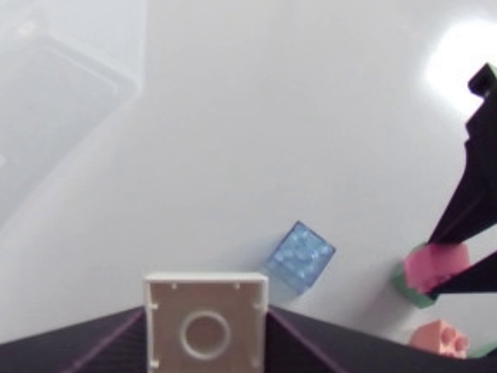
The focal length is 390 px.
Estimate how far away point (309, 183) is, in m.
0.27
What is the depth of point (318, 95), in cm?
30.5
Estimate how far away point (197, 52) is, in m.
0.32
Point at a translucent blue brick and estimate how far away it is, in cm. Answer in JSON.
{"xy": [302, 254], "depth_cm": 23.3}
